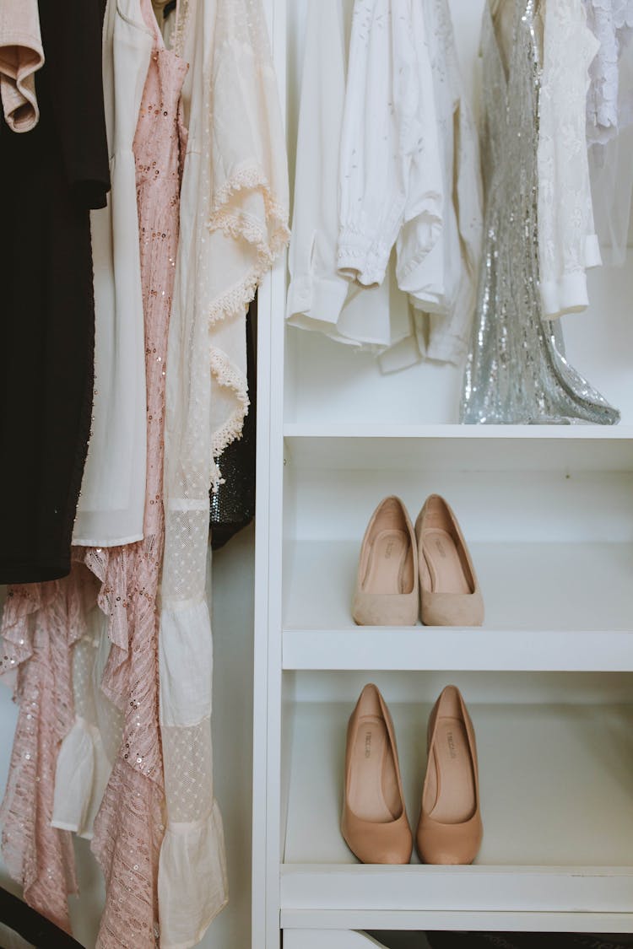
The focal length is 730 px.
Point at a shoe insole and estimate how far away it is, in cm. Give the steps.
Position in the image: (373, 774)
Endpoints: (368, 716), (376, 822)
Size in pixels = √((376 − 368)² + (822 − 716)²) = 106 px
Physical size ≈ 13.0 cm
Depth = focal length × physical size / size in pixels = 730 × 13.0 / 106 = 89.5 cm
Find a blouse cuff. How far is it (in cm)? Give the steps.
Position in the image: (317, 298)
Endpoints: (288, 299), (346, 296)
Size in pixels = √((346 − 288)² + (299 − 296)²) = 58 px
Physical size ≈ 6.4 cm
Depth = focal length × physical size / size in pixels = 730 × 6.4 / 58 = 80.6 cm
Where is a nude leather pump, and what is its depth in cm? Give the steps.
Position in the image: (373, 786)
Endpoints: (365, 685), (379, 862)
Size in pixels = √((379 − 365)² + (862 − 685)²) = 178 px
Physical size ≈ 21.0 cm
Depth = focal length × physical size / size in pixels = 730 × 21.0 / 178 = 86.1 cm
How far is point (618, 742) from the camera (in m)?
1.041
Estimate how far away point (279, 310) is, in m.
0.789
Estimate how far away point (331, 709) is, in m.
1.124
